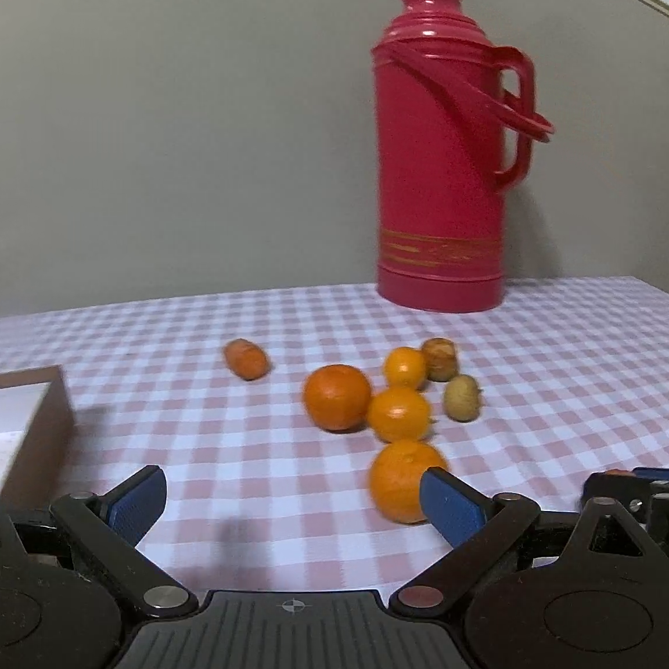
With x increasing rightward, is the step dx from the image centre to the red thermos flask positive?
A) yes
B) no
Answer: A
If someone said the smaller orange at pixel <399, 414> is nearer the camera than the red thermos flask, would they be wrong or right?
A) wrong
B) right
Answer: B
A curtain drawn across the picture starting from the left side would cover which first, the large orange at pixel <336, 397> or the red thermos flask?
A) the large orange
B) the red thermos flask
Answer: A
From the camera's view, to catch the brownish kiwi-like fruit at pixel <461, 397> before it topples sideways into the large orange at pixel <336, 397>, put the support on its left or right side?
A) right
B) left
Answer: B
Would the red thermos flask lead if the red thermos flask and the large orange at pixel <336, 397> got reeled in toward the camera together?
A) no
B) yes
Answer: A
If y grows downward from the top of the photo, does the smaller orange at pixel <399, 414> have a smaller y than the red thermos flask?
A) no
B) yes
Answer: A
